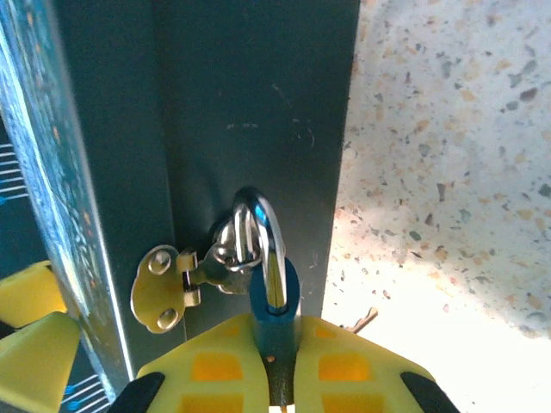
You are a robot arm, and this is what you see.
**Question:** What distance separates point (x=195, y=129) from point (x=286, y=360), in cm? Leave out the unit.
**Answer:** 5.1

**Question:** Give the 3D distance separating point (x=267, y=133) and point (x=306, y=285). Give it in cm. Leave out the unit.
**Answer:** 6.3

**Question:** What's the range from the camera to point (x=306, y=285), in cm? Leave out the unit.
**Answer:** 12.2

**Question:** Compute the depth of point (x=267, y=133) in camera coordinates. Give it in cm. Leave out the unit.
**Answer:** 8.0

